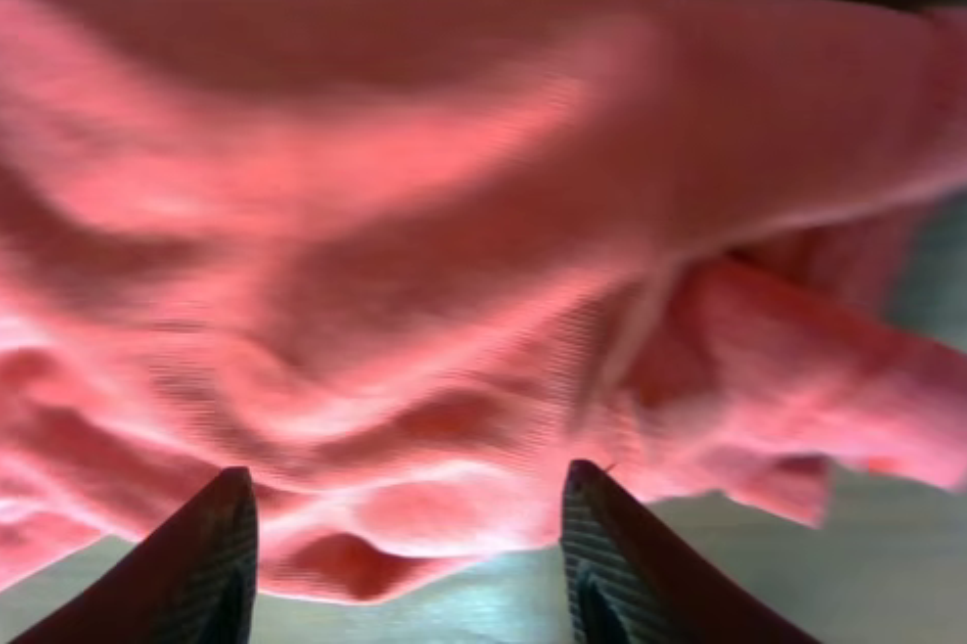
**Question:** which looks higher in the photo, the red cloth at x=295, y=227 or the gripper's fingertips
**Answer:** The red cloth at x=295, y=227

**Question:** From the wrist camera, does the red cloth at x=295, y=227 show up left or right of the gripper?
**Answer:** Left

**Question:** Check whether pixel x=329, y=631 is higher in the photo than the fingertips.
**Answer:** No

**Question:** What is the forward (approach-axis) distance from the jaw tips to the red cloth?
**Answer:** About 0.9 in

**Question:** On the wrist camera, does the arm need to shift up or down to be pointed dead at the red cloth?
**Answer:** Up

